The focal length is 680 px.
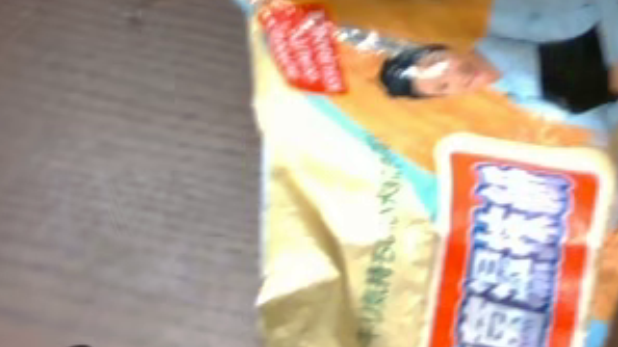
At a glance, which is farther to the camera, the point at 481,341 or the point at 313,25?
the point at 481,341

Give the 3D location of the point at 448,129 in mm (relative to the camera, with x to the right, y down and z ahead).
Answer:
(37, -11, 174)

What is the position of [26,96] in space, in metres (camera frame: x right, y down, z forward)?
(-0.082, -0.023, 0.218)

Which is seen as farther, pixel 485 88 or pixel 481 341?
pixel 481 341

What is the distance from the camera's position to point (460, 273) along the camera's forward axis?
19.8 cm

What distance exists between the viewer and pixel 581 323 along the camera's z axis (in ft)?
0.621

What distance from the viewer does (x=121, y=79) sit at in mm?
214

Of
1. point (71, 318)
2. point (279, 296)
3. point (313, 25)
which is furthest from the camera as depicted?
point (71, 318)

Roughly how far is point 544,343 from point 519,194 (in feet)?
0.157

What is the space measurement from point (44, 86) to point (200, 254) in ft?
0.232

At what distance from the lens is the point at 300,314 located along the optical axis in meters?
0.217

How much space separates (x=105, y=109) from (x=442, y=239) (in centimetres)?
10.9

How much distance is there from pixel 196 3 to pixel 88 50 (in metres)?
0.035

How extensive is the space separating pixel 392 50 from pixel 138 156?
0.100m

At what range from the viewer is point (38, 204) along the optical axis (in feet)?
0.759

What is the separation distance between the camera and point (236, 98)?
0.705 ft

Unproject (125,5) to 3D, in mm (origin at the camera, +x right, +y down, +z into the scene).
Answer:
(-52, -49, 206)

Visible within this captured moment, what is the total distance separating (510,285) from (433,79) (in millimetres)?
71

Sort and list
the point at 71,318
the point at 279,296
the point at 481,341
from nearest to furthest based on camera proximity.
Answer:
the point at 481,341 < the point at 279,296 < the point at 71,318

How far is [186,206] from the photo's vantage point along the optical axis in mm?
230

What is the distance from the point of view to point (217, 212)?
0.756 ft

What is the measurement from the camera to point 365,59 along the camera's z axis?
0.159 metres

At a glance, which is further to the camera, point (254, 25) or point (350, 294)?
point (350, 294)
